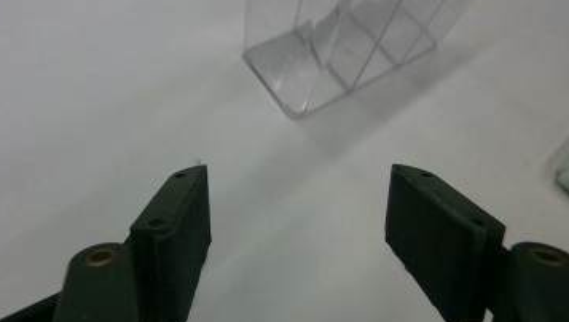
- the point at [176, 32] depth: 8.4 inches
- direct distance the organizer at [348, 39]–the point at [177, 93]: 3.9 inches
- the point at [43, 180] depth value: 6.3 inches
